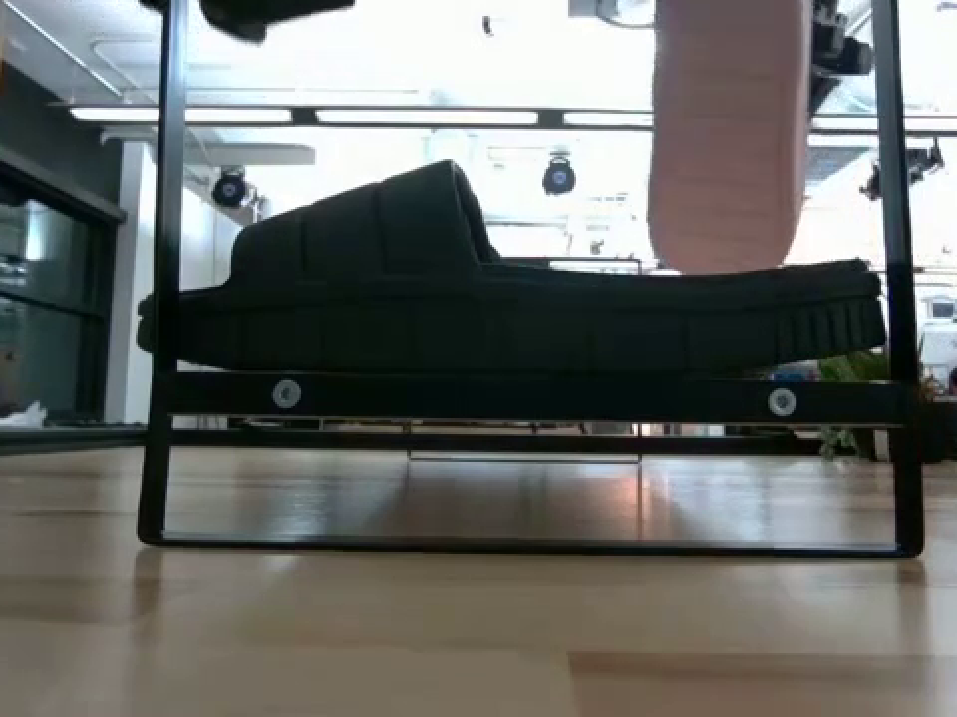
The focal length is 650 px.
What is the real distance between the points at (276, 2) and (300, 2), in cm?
1.4
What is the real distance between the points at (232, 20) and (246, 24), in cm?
0.7
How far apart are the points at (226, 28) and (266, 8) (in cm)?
4.6
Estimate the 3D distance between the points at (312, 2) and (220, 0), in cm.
5.6
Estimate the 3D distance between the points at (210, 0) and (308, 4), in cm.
5.9
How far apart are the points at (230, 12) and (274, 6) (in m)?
0.03
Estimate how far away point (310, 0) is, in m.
0.35
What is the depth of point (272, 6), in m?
0.35
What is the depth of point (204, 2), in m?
0.36
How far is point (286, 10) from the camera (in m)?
0.35
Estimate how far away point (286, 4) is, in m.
0.35
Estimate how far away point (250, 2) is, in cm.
35.6
